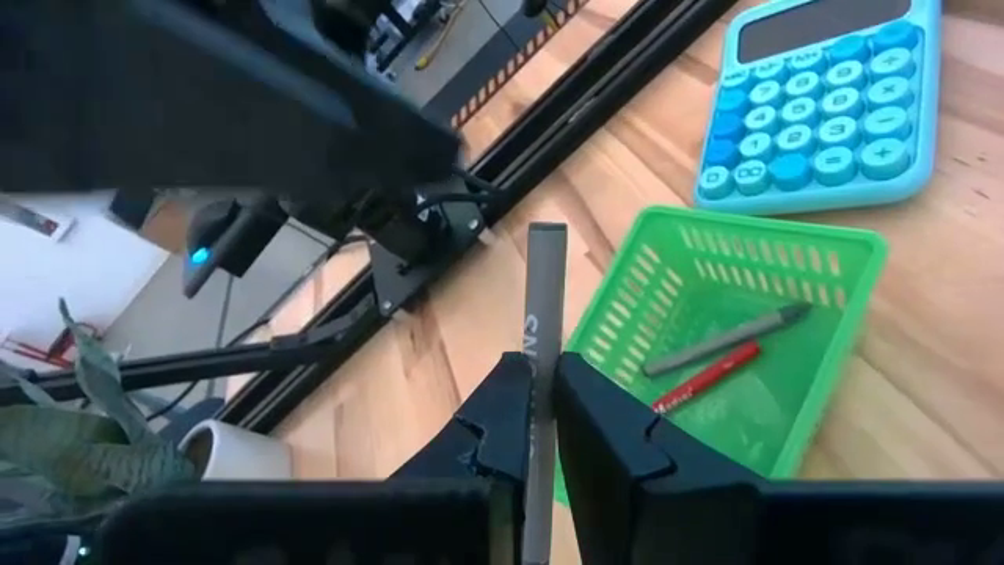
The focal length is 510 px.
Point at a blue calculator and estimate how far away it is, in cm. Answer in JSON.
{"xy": [824, 116], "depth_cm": 27.0}
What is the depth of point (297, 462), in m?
0.472
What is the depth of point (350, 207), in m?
0.420
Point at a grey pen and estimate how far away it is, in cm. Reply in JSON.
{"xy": [789, 314], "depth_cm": 24.7}
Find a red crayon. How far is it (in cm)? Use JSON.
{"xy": [744, 353], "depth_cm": 25.1}
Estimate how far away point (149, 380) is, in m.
0.437
